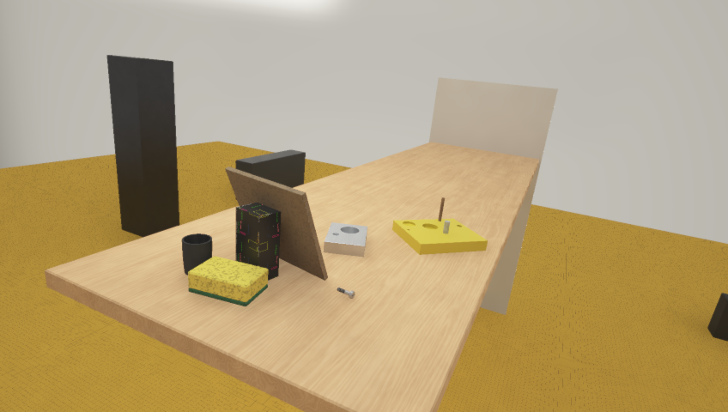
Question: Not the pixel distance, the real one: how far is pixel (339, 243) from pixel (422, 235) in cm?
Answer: Roughly 17.9 centimetres.

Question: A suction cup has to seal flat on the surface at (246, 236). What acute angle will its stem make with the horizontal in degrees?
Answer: Roughly 0°.

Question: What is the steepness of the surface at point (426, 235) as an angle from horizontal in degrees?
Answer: Roughly 0°.

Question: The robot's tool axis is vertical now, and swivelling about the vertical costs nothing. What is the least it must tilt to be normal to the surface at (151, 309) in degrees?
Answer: Roughly 0°.

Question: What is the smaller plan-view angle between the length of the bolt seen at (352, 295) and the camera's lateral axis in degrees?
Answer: Roughly 31°.

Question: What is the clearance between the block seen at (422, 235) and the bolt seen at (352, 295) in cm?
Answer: Roughly 21.3 centimetres.

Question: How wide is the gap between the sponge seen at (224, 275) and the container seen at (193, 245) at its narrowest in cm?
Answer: Roughly 0.7 centimetres.

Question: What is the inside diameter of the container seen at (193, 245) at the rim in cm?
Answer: Roughly 3.8 centimetres.

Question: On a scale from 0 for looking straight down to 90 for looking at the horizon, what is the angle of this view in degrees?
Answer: Roughly 73°.

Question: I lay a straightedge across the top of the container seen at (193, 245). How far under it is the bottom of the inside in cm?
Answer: Roughly 5.1 centimetres.

